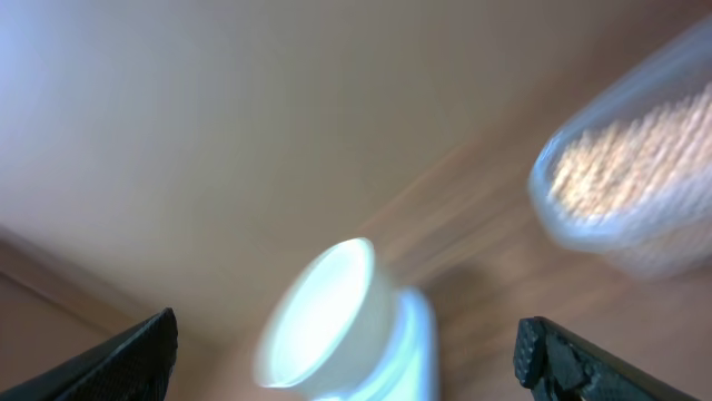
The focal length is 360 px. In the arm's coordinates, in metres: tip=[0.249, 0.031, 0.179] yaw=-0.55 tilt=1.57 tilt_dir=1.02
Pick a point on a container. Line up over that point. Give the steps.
Container: pixel (653, 237)
Going straight down, the gripper lands: below the image
Gap right in the image ≈ 0.083 m
Gap up in the image ≈ 0.106 m
Image right, in the arm's axes = (cos(yaw), sin(yaw)) = (cos(-0.55), sin(-0.55)) = (0.853, -0.523)
Image up, in the arm's axes = (-sin(yaw), cos(yaw)) = (0.523, 0.853)
Move = gap right × image right + gap up × image up = 0.083 × (0.853, -0.523) + 0.106 × (0.523, 0.853) = (0.126, 0.047) m
New position = tip + move = (0.249, 0.031) + (0.126, 0.047) = (0.375, 0.078) m
Distance to move = √(0.126² + 0.047²) = 0.134 m
Lined up before the move (within 0.02 m)? 0.134 ≥ 0.02, so no
